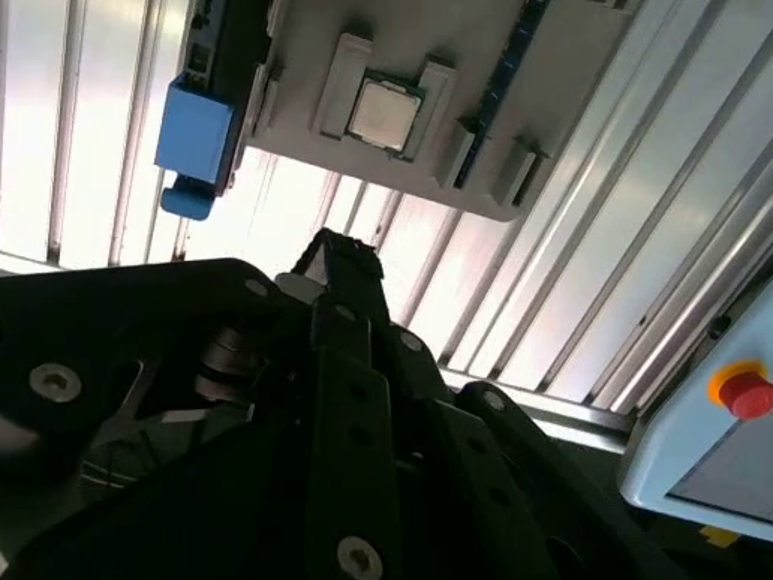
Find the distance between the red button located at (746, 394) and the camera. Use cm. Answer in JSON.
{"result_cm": 36.6}
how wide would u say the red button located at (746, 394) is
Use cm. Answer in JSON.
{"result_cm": 3.0}
